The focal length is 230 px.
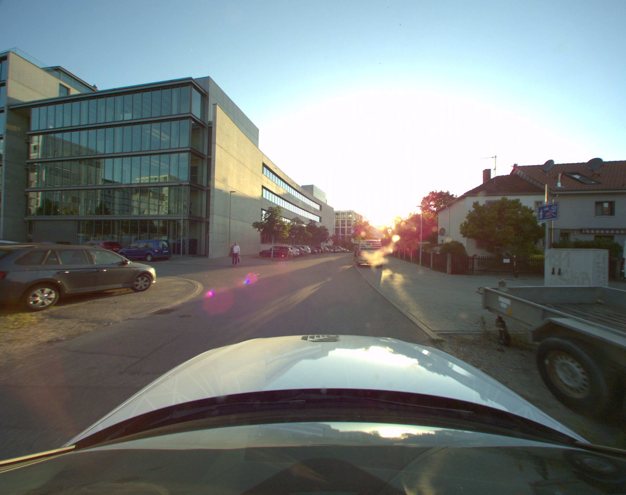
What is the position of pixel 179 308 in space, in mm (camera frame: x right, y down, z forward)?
(-3525, 1568, 5980)

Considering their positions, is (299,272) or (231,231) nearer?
(299,272)

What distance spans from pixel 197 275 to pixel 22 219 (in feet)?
125

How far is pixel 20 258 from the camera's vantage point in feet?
16.6

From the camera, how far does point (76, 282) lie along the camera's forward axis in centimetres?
598

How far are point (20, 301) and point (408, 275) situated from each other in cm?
1336

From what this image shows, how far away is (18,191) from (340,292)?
46704 millimetres

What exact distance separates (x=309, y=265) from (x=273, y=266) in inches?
113

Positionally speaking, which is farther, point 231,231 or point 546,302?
point 231,231

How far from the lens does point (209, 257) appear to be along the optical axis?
2284 cm

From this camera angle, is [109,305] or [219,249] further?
[219,249]

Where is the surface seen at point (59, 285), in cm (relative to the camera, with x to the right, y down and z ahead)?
(-633, 94, 574)

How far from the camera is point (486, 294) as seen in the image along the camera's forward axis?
3635 mm

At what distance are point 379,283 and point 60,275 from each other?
953 cm

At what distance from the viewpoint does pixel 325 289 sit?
8.27m

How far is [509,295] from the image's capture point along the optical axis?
366cm

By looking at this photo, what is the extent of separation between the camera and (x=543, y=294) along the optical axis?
3665 mm

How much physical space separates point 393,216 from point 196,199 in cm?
2568

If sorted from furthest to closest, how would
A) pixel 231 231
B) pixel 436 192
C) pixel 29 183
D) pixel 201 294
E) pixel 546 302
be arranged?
pixel 436 192 > pixel 29 183 > pixel 231 231 > pixel 201 294 > pixel 546 302

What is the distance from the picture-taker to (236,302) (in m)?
6.45

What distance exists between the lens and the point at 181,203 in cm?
2330

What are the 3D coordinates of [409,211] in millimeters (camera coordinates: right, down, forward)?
(13278, -4978, 33810)

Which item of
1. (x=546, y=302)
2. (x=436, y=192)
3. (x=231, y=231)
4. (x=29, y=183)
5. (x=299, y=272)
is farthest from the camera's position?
(x=436, y=192)
